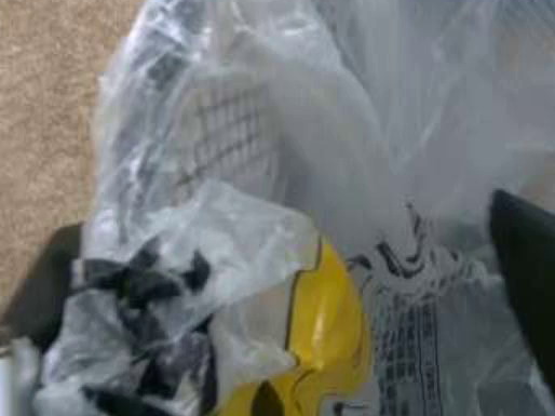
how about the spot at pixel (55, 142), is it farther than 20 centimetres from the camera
Yes.
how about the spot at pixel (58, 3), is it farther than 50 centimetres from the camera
No.
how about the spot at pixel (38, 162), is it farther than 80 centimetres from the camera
No.
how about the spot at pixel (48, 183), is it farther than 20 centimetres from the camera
Yes.
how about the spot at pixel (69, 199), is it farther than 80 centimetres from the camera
No.
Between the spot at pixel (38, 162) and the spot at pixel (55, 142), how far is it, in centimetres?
1.5 centimetres.
